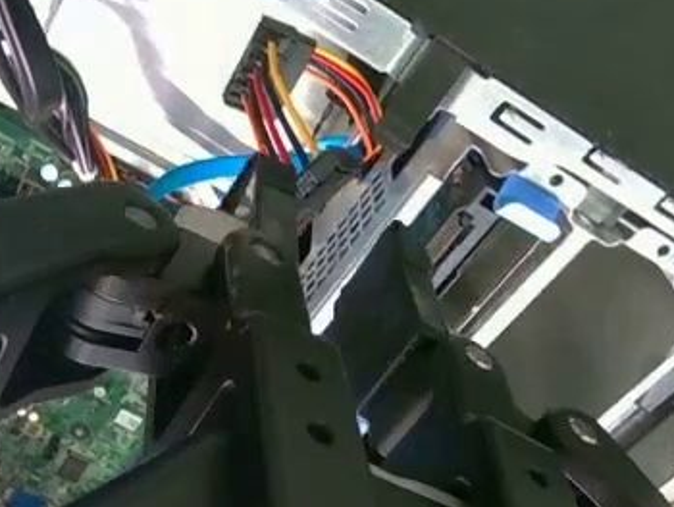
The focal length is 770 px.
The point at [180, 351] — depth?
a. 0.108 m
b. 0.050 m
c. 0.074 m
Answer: a
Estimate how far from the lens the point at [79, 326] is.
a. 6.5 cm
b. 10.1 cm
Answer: b
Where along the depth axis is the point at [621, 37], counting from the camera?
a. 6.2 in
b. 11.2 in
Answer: a
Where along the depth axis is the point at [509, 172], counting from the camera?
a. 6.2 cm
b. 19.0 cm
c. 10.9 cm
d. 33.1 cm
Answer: b
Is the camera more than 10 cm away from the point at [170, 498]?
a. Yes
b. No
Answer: b
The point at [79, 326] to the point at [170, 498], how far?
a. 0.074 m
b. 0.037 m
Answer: b
